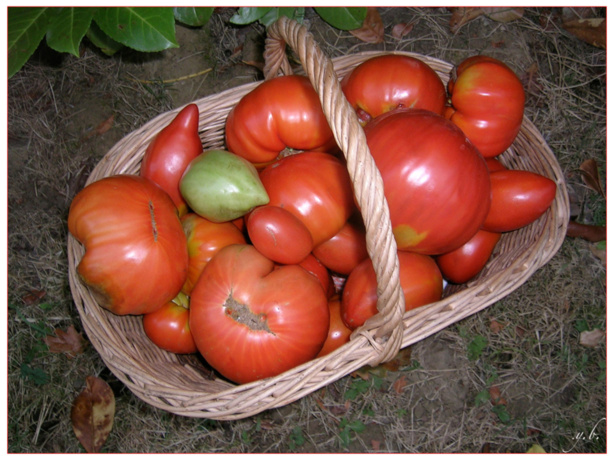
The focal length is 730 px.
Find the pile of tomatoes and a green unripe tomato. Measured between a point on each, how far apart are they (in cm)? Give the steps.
Pile of tomatoes: pixel (300, 211), depth ~ 58.3 cm
Green unripe tomato: pixel (222, 186), depth ~ 57.8 cm
Offset in the image plane ~ 6.5 cm
Depth offset = 58.3 - 57.8 = 0.5 cm
Distance = sqrt(offset in the image plane**2 + depth offset**2) = sqrt(6.5**2 + 0.5**2) = 6.5 cm
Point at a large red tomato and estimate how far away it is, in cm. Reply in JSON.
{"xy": [429, 180], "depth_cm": 54.3}
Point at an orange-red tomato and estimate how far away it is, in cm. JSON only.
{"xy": [256, 315], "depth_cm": 55.5}
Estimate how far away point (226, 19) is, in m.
0.821
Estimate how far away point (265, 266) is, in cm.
57.8
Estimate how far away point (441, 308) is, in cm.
57.3
